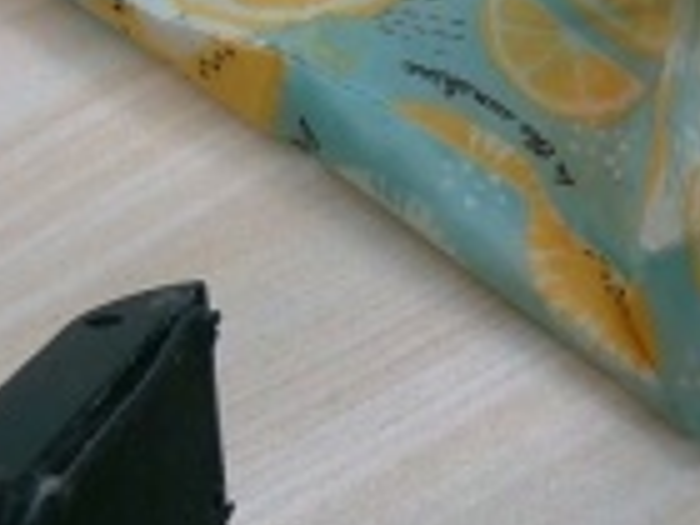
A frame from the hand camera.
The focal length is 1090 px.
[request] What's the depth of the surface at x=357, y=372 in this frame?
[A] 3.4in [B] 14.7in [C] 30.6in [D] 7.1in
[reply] D
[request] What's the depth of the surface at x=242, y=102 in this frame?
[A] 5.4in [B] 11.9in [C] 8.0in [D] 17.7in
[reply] C
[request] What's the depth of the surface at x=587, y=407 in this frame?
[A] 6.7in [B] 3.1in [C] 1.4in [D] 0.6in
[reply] A
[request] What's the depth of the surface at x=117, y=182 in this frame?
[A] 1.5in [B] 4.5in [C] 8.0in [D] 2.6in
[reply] C
